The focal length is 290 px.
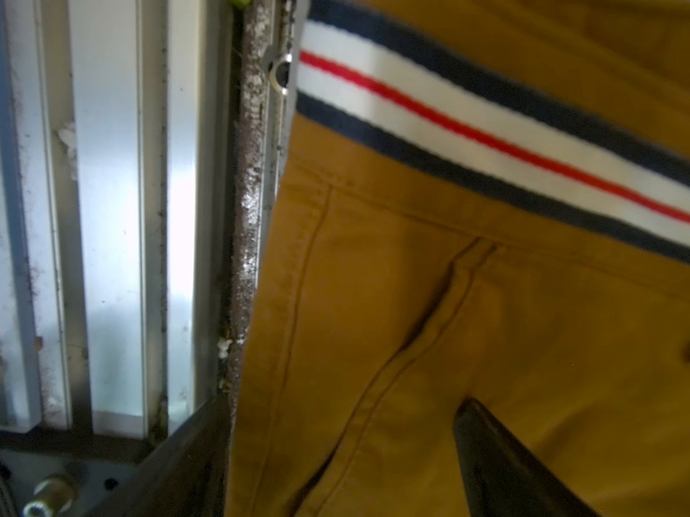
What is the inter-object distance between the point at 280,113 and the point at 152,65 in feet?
0.135

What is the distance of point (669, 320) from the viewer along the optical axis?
90mm

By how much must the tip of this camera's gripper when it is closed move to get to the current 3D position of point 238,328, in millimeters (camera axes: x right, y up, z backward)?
(-43, 20, -27)

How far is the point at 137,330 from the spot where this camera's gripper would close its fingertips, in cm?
7.7

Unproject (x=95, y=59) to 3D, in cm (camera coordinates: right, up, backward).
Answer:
(-7.6, 5.7, -8.4)

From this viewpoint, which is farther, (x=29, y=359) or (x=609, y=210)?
(x=29, y=359)

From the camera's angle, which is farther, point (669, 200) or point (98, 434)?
point (98, 434)

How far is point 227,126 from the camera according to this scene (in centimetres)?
10.4

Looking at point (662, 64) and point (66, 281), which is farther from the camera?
point (66, 281)

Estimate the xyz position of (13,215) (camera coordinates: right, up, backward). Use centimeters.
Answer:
(-11.0, 1.3, -9.1)

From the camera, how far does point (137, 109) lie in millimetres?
88

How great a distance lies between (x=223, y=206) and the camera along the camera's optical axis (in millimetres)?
108

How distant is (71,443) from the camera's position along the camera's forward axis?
0.096m

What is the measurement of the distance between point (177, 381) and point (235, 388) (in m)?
0.028

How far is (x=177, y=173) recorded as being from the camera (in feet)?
0.308

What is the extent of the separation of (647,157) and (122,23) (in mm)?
144

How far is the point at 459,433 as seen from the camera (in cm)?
8.9

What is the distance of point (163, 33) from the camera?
0.283ft

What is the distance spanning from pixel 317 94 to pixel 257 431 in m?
0.089

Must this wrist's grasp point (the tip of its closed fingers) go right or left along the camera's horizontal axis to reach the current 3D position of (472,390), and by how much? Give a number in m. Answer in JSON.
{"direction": "right", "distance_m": 0.041}

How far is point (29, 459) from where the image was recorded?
97 millimetres

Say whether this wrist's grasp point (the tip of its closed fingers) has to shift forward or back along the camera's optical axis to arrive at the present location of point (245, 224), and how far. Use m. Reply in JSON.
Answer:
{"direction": "forward", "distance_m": 0.019}

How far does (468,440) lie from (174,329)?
10.3 centimetres

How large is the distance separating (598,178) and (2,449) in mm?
194

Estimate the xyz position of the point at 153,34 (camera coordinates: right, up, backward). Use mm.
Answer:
(-59, 64, -85)
